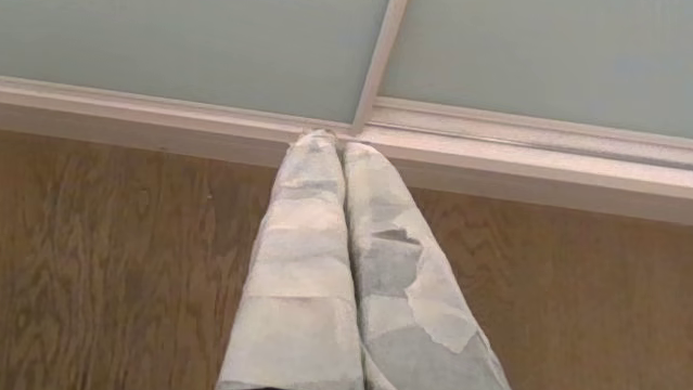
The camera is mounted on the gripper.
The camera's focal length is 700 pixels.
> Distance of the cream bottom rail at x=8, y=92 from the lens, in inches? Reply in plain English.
Looking through the camera, the cream bottom rail at x=8, y=92 is about 29.1 inches away.
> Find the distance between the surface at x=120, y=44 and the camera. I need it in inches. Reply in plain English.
The distance between the camera and the surface at x=120, y=44 comes out to 26.2 inches.
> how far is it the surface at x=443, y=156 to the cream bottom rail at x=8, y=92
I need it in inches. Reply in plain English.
As the crow flies, the surface at x=443, y=156 to the cream bottom rail at x=8, y=92 is 19.2 inches.
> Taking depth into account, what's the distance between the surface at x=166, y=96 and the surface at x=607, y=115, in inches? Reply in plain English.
The distance of the surface at x=166, y=96 from the surface at x=607, y=115 is about 17.9 inches.
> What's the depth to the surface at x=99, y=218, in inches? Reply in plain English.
In camera coordinates, the surface at x=99, y=218 has a depth of 30.0 inches.
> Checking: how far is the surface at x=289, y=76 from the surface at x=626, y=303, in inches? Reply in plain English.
In the real scene, the surface at x=289, y=76 and the surface at x=626, y=303 are separated by 18.5 inches, point to point.
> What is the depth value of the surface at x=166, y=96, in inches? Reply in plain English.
Along the camera's viewing axis, the surface at x=166, y=96 is 29.5 inches out.
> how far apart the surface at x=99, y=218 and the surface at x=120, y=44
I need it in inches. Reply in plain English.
Going straight from the surface at x=99, y=218 to the surface at x=120, y=44 covers 8.2 inches.
